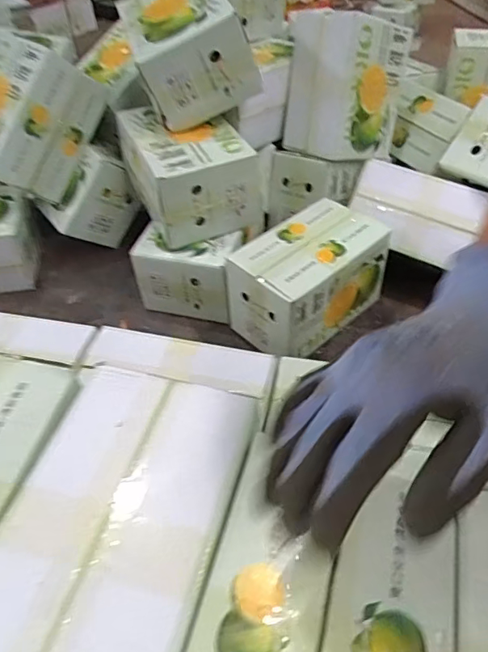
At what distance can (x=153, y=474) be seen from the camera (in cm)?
37.8

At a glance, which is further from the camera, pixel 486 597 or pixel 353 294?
pixel 353 294

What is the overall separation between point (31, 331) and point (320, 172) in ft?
2.042

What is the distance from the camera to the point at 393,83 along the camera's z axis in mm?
983

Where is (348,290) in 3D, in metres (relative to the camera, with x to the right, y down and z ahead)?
(0.189, -0.064, 0.883)

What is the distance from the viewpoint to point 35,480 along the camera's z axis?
388 mm

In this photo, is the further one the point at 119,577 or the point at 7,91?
the point at 7,91

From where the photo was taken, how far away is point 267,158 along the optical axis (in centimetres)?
110.0

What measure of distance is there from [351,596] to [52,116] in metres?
0.976

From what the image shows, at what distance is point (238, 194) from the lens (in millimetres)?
881

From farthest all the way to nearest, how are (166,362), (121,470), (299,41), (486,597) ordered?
(299,41)
(166,362)
(121,470)
(486,597)

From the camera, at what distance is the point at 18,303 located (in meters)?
1.054

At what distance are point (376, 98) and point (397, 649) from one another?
0.944 meters

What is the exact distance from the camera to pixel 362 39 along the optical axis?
879mm

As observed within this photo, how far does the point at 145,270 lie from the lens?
937 mm

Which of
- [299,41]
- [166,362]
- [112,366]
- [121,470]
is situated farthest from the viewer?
[299,41]

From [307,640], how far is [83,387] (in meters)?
0.263

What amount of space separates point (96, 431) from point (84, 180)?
75.7 cm

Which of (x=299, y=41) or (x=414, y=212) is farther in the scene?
(x=299, y=41)

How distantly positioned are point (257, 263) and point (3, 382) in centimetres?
47.3

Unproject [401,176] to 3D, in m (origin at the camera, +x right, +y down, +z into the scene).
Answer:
(0.312, -0.294, 0.947)

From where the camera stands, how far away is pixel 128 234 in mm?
1180

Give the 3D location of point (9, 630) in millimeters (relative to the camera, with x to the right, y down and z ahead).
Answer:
(-144, 186, 326)
